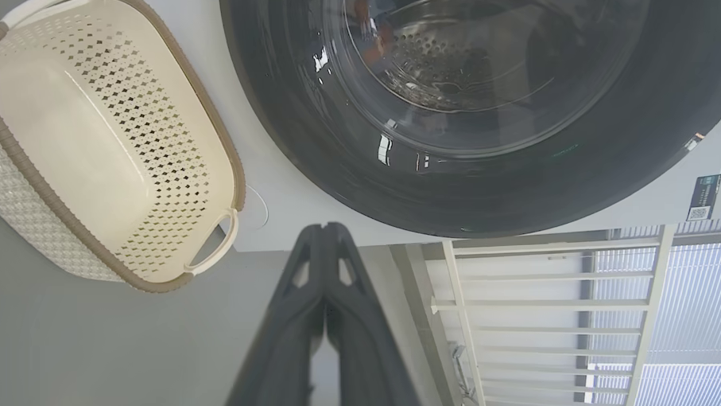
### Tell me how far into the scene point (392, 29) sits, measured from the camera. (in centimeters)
37.6 centimeters.

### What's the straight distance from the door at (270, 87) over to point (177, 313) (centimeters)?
35.1 centimeters.

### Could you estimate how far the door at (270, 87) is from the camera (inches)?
15.0 inches.

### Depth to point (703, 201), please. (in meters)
0.436 meters.

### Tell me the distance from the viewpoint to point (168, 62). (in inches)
16.1 inches.

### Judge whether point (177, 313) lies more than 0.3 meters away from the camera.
Yep.

